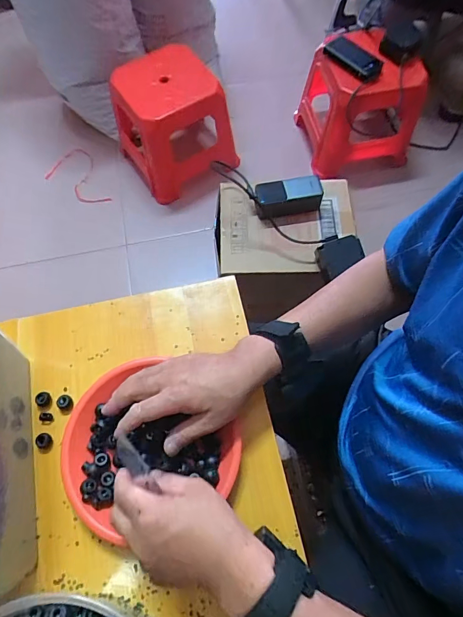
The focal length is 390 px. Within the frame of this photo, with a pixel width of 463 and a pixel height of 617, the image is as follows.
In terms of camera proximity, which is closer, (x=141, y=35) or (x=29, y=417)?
(x=29, y=417)

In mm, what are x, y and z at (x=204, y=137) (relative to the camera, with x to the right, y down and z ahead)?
(-82, -522, 1199)

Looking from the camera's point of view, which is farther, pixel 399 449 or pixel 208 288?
pixel 208 288

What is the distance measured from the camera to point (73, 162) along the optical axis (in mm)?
1201

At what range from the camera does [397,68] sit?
3.022 feet

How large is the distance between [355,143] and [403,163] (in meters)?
0.174

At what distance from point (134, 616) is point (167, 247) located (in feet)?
2.824

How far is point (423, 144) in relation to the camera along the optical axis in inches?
43.10

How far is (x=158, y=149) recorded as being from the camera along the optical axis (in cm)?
104.8

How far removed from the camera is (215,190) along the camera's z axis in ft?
3.769

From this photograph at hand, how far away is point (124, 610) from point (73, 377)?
0.838 ft

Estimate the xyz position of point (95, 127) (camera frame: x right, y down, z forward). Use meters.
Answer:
(-0.414, -0.551, 1.193)

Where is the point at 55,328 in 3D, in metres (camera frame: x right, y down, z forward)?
(-0.231, 0.026, 0.516)

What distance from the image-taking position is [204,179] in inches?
44.35

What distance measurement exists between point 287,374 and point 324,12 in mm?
1450

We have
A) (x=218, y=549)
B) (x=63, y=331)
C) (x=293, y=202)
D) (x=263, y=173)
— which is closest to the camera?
(x=218, y=549)

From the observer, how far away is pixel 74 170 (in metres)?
1.223

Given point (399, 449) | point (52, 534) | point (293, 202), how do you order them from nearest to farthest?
point (399, 449), point (52, 534), point (293, 202)

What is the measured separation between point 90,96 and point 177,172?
326 mm

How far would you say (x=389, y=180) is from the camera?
3.791 ft

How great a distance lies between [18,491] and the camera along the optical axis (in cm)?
43.7

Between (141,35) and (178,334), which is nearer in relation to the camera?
(178,334)

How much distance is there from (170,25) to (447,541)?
4.431 ft
